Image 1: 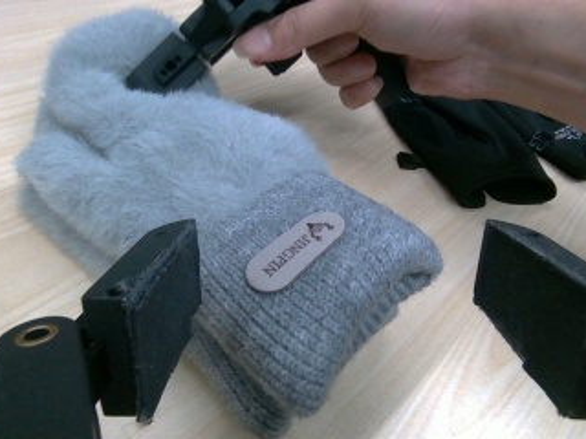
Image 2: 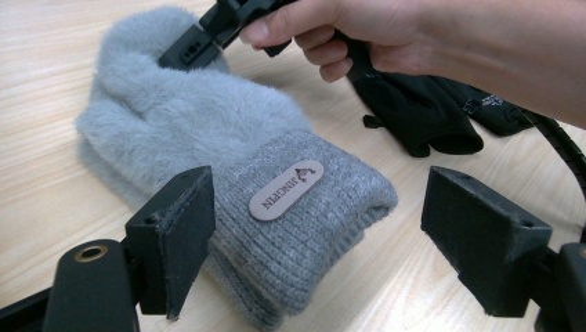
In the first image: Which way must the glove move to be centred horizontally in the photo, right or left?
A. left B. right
B. right

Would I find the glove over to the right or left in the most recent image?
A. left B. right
A. left

